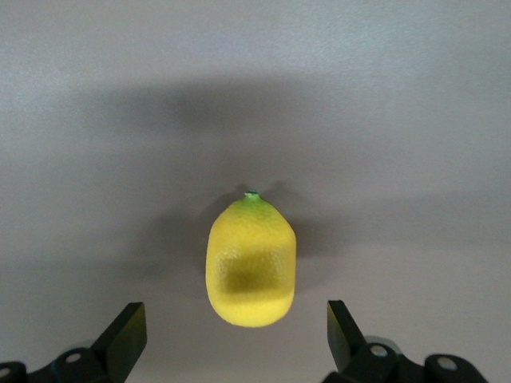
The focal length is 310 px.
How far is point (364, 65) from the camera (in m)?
0.187
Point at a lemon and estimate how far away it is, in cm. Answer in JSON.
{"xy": [251, 255], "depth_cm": 18.0}
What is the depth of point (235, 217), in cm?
19.3
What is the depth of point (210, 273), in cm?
19.0
